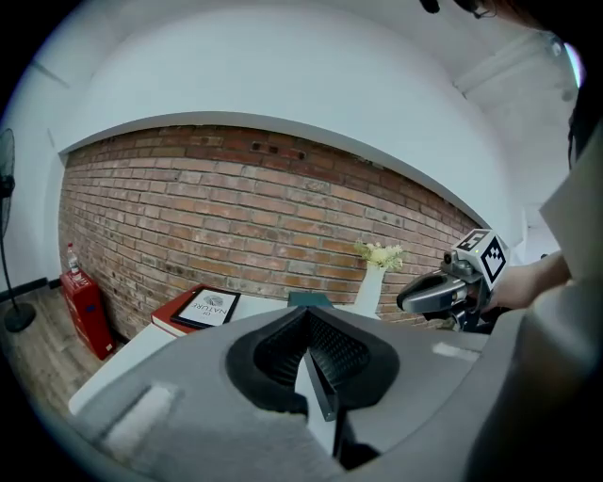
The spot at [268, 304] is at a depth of 53.7 cm.
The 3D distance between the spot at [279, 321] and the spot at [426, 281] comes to 27.3 cm.
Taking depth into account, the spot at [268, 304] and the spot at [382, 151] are 75.1 cm apart.
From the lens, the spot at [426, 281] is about 20.6 cm away.
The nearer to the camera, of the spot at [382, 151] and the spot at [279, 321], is the spot at [279, 321].
